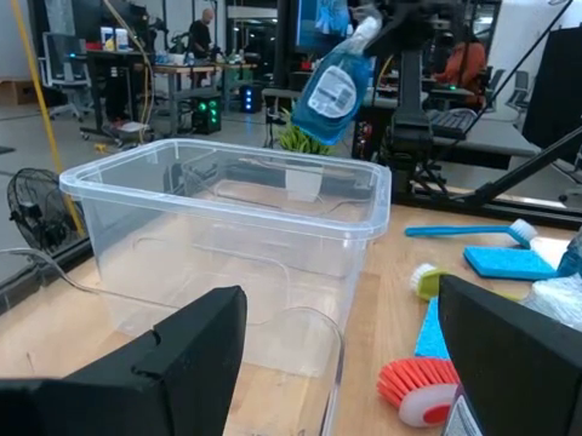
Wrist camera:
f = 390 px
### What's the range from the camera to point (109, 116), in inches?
Approximately 179.1 inches

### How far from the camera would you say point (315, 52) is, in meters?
Approximately 1.302 meters

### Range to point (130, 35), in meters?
Approximately 4.013 meters

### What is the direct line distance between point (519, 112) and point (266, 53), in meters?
Approximately 3.322 meters

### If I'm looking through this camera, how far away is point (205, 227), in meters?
Approximately 0.282 meters

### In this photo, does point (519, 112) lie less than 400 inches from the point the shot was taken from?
Yes

